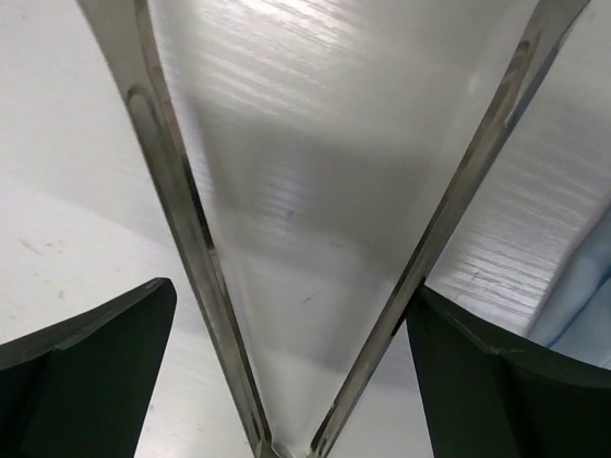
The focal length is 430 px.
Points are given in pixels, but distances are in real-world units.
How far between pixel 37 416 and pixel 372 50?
0.115 metres

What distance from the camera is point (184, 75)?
131 millimetres

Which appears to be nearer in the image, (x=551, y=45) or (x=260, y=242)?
(x=551, y=45)

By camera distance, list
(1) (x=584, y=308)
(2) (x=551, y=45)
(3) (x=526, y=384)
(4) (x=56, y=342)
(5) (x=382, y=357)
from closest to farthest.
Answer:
(3) (x=526, y=384), (4) (x=56, y=342), (2) (x=551, y=45), (1) (x=584, y=308), (5) (x=382, y=357)

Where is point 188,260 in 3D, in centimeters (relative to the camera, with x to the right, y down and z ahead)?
(-4.4, 1.2, 16.1)

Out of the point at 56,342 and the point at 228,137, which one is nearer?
the point at 56,342

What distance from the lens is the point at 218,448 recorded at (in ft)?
0.703

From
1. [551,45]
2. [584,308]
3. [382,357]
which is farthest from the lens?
[382,357]

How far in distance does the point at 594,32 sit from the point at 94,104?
0.477 ft

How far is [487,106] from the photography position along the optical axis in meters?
0.121

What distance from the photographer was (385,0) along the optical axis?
113mm

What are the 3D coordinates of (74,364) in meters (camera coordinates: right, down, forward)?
(-0.049, 0.029, 0.088)

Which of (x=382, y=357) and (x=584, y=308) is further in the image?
(x=382, y=357)

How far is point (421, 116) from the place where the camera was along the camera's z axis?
0.411 ft

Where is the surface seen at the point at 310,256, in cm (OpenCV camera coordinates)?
(0.2, 1.0, 15.3)

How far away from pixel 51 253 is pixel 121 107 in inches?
2.91

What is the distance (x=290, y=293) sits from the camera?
162 millimetres

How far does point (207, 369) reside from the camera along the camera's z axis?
0.618ft

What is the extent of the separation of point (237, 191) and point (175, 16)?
5.5 cm

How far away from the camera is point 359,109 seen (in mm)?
127

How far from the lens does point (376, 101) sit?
0.411 ft
